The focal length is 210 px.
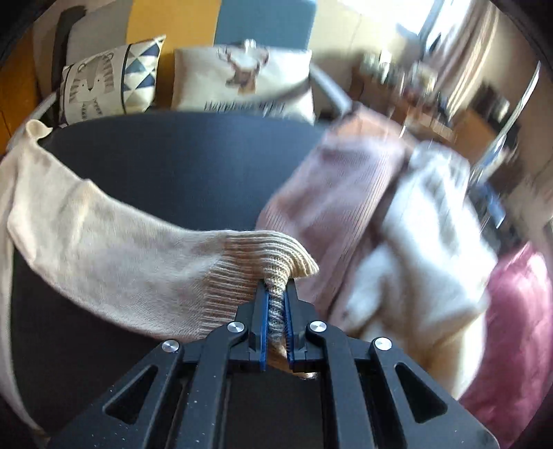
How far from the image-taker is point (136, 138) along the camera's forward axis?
0.252 m

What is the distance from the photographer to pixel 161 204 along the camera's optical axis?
20.4cm

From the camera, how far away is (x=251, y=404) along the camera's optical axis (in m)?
0.126

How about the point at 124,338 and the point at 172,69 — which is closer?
the point at 124,338

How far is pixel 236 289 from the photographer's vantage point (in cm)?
12.7

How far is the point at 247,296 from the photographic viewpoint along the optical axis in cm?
12.5

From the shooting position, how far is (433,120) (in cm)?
71.2

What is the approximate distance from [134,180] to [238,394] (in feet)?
0.818

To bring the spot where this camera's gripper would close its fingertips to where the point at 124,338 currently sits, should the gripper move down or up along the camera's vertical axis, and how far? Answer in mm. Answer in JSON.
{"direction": "down", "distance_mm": 56}

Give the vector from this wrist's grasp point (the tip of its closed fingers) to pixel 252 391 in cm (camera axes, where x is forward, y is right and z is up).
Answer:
(0.6, -1.8, -9.2)

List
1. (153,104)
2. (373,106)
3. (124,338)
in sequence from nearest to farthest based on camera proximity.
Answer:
(124,338) → (153,104) → (373,106)

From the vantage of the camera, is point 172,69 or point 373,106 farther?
point 373,106

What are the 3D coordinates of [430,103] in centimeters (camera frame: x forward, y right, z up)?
(75.9, 85.5, 69.1)

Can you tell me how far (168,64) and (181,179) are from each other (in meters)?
0.697

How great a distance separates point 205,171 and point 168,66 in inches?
27.13

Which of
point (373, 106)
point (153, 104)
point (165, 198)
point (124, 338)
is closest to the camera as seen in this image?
point (124, 338)

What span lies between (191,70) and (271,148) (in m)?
0.535

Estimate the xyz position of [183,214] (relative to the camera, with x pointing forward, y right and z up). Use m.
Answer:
(0.203, -0.091, 0.016)

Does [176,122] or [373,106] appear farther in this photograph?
[373,106]

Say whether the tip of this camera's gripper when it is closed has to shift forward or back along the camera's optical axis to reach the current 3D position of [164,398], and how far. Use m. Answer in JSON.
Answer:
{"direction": "back", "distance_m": 0.088}

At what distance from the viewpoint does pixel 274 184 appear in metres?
0.248

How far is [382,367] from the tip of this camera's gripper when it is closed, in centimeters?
8.4

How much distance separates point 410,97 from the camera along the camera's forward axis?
0.750 m

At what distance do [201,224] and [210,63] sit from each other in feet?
2.084

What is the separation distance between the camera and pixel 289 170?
10.51 inches

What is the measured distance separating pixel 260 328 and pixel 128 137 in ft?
1.100

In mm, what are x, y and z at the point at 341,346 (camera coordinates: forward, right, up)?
(66, 25, -42)
